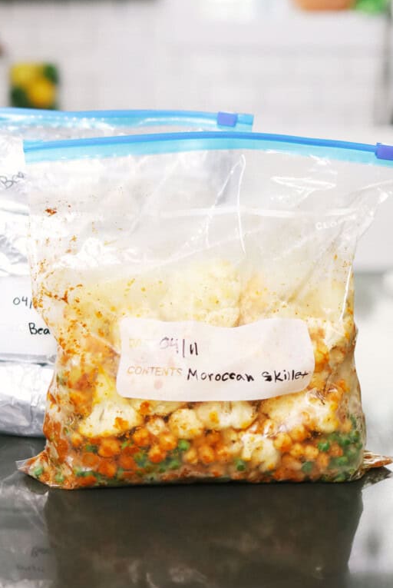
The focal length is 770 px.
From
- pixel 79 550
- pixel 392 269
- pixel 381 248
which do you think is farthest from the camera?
pixel 381 248

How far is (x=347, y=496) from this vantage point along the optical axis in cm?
53

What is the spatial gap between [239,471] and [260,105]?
2.59 metres

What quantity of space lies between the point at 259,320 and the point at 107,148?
16 centimetres

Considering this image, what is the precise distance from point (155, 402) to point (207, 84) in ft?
8.46

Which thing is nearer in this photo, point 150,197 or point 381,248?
point 150,197

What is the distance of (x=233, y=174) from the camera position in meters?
0.57

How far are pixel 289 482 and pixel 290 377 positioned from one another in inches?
3.0

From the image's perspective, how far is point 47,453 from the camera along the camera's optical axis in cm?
55

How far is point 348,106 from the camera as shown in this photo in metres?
2.96

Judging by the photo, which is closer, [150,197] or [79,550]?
[79,550]

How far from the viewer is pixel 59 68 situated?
9.81 ft

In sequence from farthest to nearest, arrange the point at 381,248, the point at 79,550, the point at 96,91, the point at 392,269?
1. the point at 96,91
2. the point at 381,248
3. the point at 392,269
4. the point at 79,550

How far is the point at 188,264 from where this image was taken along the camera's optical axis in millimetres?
549

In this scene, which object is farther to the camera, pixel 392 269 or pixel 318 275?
pixel 392 269

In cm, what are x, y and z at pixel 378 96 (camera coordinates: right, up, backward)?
(69, 75, -295)

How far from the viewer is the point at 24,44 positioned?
2999 mm

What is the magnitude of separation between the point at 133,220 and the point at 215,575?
251 millimetres

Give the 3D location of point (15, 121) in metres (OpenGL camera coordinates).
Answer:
(-0.16, 0.15, -0.68)

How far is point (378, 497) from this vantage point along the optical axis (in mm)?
528

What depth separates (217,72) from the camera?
2944mm

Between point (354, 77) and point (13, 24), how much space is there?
1.33 m

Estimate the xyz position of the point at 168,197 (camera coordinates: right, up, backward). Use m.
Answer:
(-0.02, 0.07, -0.56)
